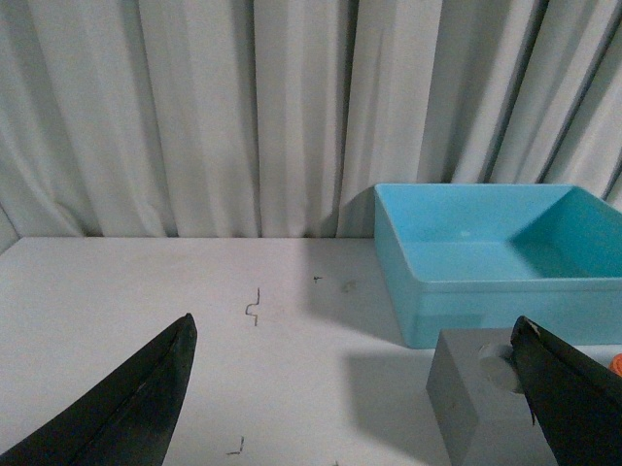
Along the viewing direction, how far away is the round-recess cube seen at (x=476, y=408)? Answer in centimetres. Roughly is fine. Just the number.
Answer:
28
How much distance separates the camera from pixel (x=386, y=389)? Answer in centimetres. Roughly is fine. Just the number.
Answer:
39
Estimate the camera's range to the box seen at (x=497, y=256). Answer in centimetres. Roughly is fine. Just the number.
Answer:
59
